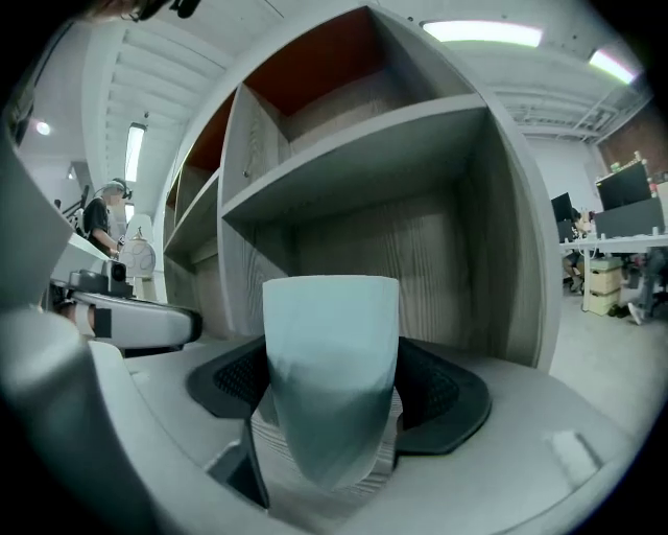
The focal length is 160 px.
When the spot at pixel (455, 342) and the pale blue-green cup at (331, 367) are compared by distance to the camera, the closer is the pale blue-green cup at (331, 367).
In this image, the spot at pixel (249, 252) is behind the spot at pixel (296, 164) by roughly 8.5 cm.
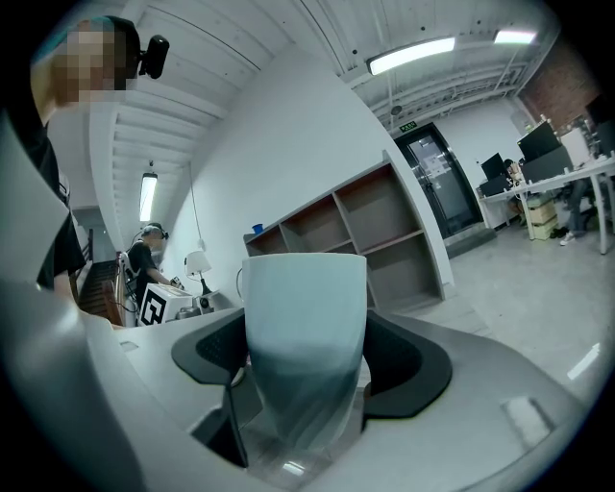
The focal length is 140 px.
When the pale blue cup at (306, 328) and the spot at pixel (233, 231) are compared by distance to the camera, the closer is the pale blue cup at (306, 328).
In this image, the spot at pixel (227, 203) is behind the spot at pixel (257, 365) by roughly 110.1 cm.
